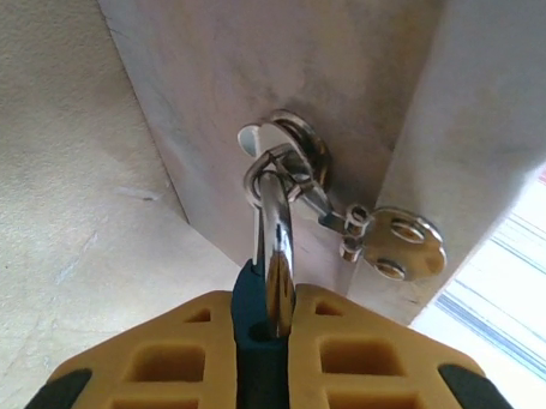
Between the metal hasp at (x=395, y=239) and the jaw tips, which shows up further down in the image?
In the image, the jaw tips appear further down.
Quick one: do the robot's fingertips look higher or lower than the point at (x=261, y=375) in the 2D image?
In the 2D image, the robot's fingertips appear higher than the point at (x=261, y=375).
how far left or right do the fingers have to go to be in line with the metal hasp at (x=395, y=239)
For the metal hasp at (x=395, y=239): 0.021m right.
